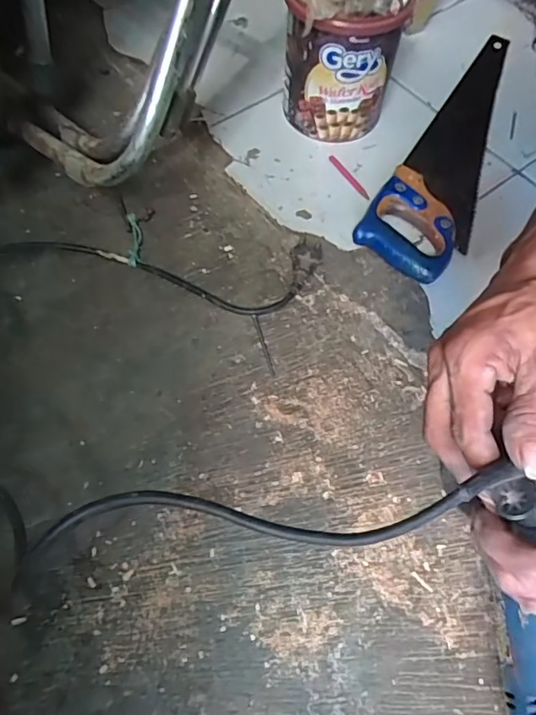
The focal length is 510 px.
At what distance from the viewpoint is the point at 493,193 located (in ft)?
2.07

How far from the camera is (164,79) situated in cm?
46.2

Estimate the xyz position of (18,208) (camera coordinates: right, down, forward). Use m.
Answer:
(-0.285, -0.170, 0.587)

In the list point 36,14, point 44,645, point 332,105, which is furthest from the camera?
point 332,105

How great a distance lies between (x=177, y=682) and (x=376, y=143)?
0.63m

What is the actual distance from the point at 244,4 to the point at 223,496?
2.368 feet

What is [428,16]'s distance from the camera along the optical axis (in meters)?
0.81

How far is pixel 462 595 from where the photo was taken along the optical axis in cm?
43.7

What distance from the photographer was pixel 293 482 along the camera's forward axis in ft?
1.55

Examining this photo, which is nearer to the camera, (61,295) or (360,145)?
(61,295)

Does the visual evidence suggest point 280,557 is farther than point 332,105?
No

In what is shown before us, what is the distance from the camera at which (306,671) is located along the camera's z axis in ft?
1.33

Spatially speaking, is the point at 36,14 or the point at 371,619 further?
the point at 36,14

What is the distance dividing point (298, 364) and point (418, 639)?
10.37 inches

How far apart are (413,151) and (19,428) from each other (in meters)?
0.56

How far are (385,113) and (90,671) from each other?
0.70 m

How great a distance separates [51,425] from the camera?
47.8 cm

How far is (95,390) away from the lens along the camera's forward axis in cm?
50.0

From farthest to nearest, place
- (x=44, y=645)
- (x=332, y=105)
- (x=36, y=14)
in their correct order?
(x=332, y=105) → (x=36, y=14) → (x=44, y=645)

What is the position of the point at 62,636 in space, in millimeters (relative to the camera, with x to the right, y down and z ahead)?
(-162, 221, 407)

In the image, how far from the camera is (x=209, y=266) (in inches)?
22.63

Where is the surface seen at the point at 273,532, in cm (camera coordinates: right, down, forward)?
(0.3, 9.3, 27.4)

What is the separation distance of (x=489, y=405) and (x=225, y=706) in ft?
1.00
